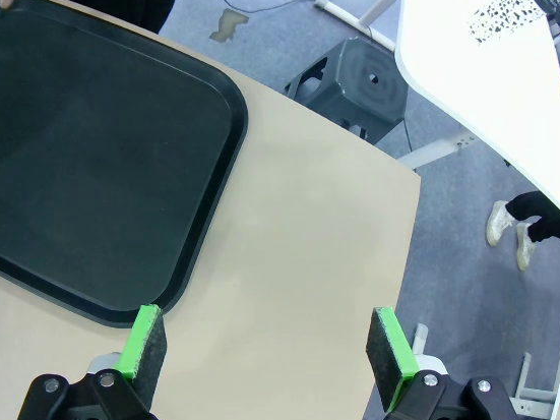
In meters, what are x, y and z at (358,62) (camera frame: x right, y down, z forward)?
(0.247, -0.464, 1.076)

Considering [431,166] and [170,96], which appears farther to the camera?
[431,166]

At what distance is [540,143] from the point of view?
63.3 cm

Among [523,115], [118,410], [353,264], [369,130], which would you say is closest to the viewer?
[118,410]

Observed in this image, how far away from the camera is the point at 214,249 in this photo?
341 millimetres

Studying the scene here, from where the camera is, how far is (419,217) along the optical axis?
155.8 centimetres

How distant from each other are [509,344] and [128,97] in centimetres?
218.9

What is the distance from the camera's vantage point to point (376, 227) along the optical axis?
416 mm

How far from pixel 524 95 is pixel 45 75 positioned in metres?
0.847

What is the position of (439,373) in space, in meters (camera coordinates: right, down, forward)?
(0.050, 0.051, 0.099)

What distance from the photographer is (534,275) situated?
6.202ft

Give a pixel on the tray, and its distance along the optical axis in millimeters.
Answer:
[81,158], 302 millimeters

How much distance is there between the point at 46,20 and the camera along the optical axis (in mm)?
304

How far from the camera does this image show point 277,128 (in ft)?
1.275

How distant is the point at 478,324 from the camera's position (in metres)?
1.610

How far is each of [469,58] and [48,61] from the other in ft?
2.145

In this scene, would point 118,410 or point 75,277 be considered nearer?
point 118,410

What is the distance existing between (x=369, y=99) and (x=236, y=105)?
79.9cm
